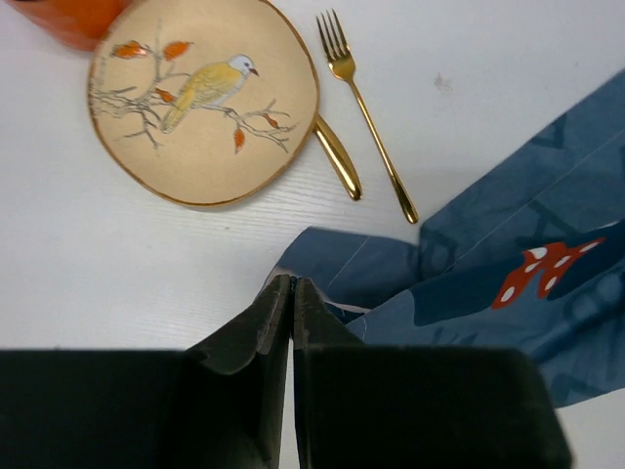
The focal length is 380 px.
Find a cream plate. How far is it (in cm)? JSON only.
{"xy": [205, 103], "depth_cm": 35.2}
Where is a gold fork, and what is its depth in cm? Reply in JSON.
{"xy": [366, 117], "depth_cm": 36.4}
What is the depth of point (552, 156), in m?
0.375
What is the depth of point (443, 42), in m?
0.370
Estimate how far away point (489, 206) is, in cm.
37.1
